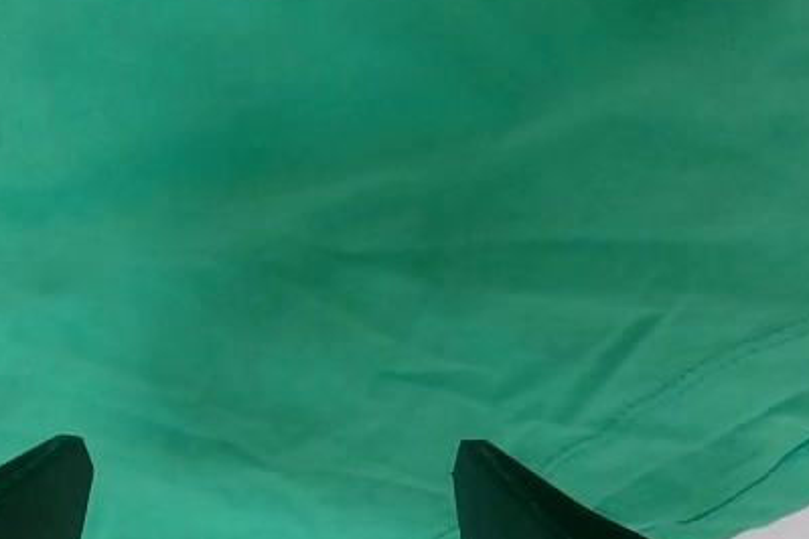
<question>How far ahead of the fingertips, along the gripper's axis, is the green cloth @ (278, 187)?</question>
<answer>3.5 cm along the approach axis.</answer>
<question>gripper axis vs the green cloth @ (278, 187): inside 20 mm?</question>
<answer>no</answer>
